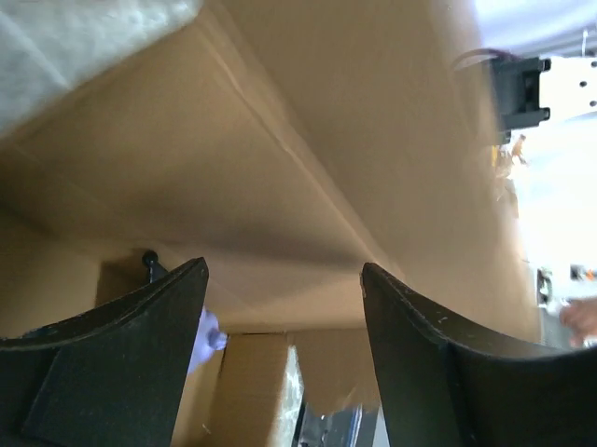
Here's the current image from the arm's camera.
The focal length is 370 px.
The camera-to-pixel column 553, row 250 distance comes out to 1021 millimetres.
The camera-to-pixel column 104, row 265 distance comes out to 190 millimetres.
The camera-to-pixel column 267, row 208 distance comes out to 130 millimetres.
